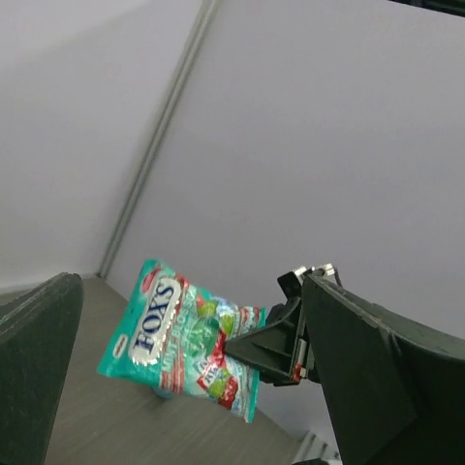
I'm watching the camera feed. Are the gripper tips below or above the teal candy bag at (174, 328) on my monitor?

Above.

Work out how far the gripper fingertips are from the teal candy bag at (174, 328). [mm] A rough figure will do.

261 millimetres.

